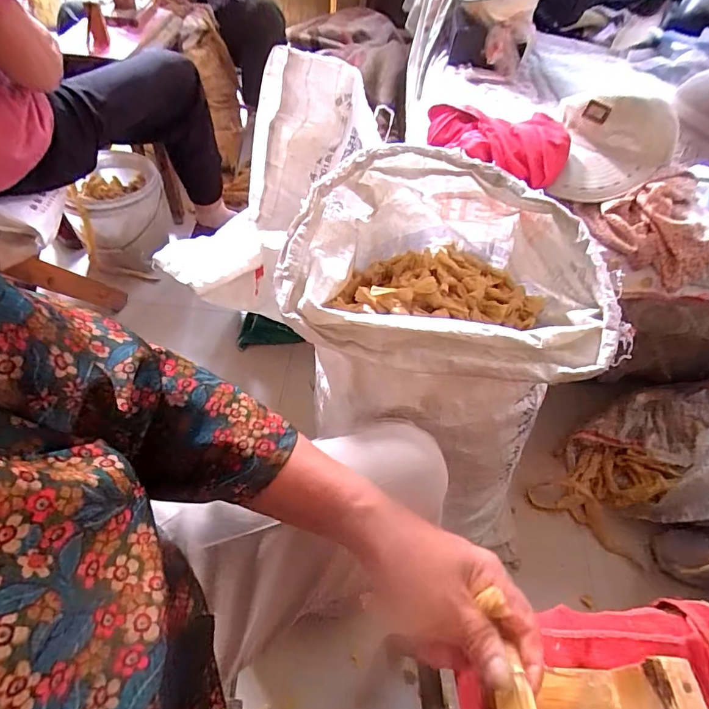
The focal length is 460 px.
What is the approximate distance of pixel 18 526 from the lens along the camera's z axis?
183mm

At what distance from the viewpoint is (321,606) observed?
723 mm

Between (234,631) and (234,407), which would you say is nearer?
(234,407)

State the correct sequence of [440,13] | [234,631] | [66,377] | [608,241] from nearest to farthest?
1. [66,377]
2. [234,631]
3. [608,241]
4. [440,13]

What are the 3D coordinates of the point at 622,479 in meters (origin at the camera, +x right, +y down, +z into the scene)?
(0.509, 0.237, 0.875)

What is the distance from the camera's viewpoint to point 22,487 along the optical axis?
0.184 meters

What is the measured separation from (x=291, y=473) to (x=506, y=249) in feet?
1.623

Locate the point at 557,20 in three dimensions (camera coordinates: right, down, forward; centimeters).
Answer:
(68.3, -112.5, 154.3)

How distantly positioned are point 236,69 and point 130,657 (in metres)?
1.922

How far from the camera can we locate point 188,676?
327 mm

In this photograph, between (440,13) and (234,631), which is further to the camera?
(440,13)

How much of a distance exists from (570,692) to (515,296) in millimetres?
446

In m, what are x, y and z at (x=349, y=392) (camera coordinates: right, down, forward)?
(-0.006, 0.043, 0.528)

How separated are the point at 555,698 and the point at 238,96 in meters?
1.937

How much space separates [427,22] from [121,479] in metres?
1.543

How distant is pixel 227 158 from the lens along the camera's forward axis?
1561 millimetres

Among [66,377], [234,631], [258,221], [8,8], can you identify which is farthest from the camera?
[258,221]

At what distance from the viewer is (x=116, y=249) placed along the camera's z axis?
43.93 inches

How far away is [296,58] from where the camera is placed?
62.6 centimetres

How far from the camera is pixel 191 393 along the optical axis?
12.58 inches

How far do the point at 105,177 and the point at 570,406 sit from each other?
133.5cm

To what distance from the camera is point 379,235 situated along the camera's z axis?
65.2 centimetres

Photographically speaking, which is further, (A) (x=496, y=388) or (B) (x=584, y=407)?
(B) (x=584, y=407)
